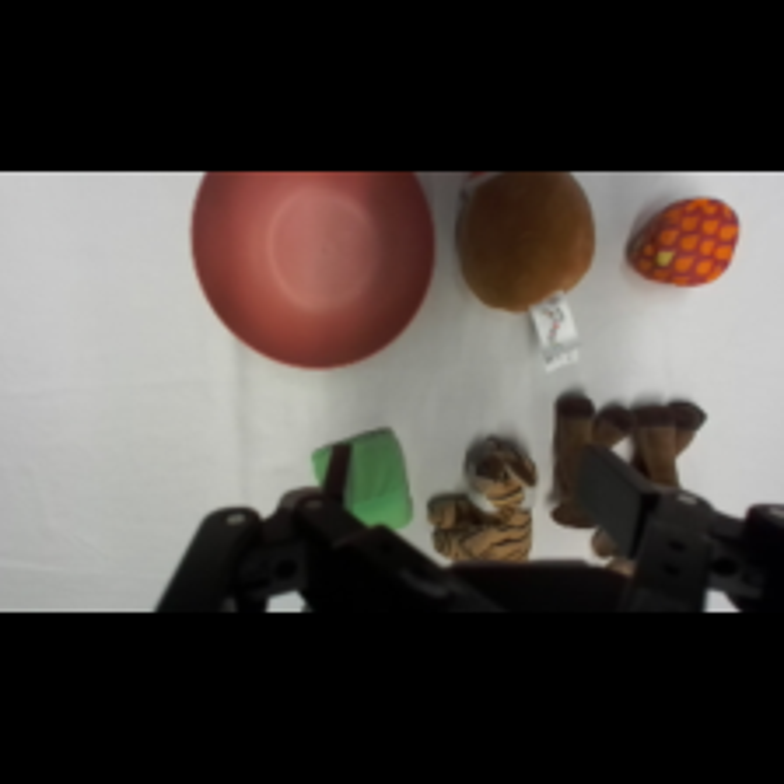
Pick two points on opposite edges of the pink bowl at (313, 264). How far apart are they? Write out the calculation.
Physical span ~ 17.1 cm
Edge pixels: (197, 271), (428, 271)
Span in pixels = 428 - 197 = 231 px
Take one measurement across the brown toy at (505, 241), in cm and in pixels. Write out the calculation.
Physical span ~ 9.3 cm
Edge pixels: (456, 241), (593, 241)
Span in pixels = 593 - 456 = 137 px
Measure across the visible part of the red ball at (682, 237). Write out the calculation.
Physical span ~ 6.0 cm
Edge pixels: (682, 201), (682, 285)
Span in pixels = 285 - 201 = 84 px
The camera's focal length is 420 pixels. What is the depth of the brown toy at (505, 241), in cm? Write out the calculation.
Depth = focal length * physical span / span in pixels = 420 * 9.3 / 137 = 28.5 cm
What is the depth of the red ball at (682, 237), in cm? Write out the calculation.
Depth = focal length * physical span / span in pixels = 420 * 6.0 / 84 = 30.0 cm
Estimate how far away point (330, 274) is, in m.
0.36
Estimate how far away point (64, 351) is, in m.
0.39
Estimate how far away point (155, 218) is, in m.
0.35
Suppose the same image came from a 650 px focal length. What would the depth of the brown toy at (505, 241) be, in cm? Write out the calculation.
Depth = focal length * physical span / span in pixels = 650 * 9.3 / 137 = 44.1 cm
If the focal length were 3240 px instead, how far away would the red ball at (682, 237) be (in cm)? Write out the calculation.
Depth = focal length * physical span / span in pixels = 3240 * 6.0 / 84 = 231.4 cm
